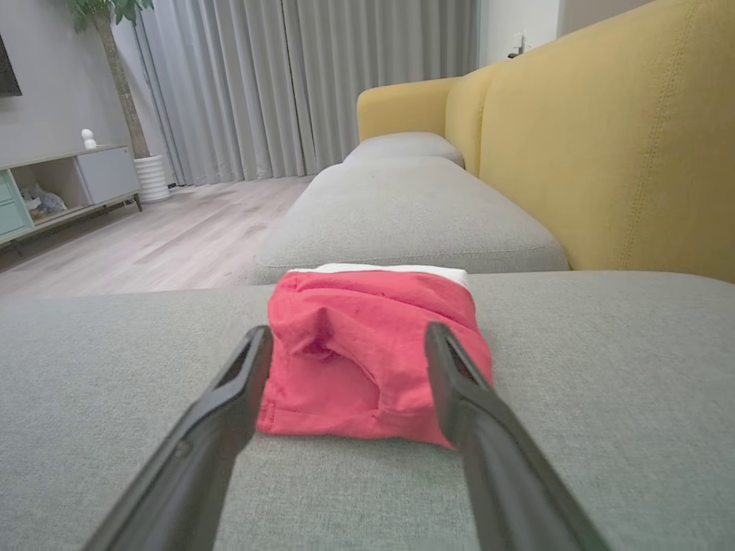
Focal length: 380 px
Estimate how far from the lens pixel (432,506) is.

Its depth is about 7.2 inches.

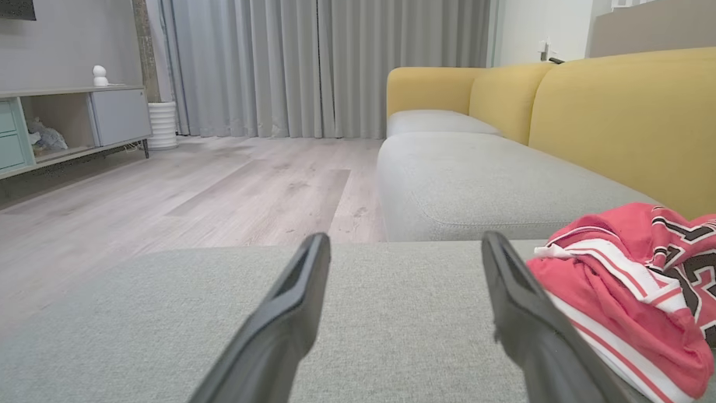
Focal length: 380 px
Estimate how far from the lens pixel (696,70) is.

Its depth is about 28.8 inches.

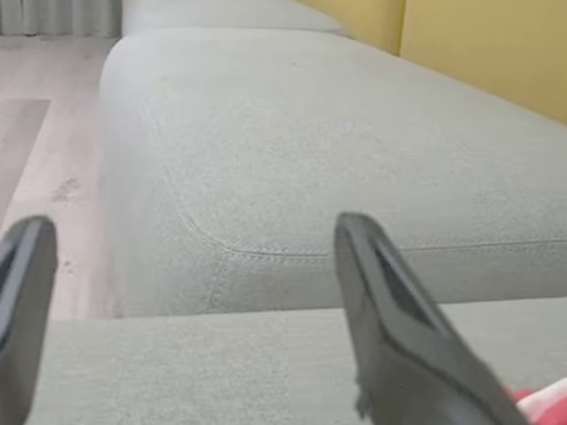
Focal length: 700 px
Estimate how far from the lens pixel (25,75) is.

Its depth is about 100.1 inches.

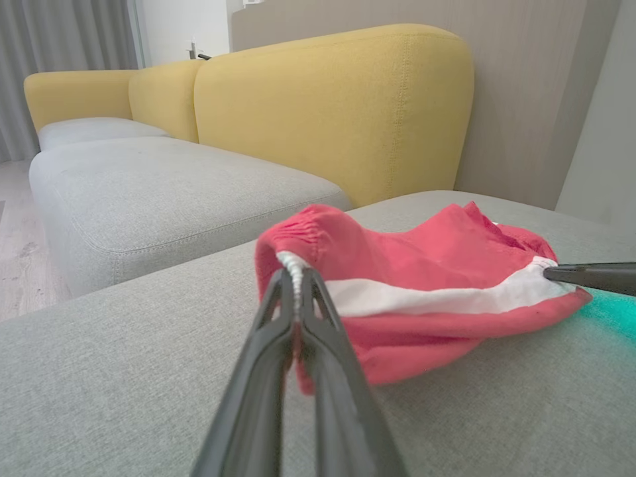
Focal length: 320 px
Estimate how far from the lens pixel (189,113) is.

Its depth is about 59.1 inches.

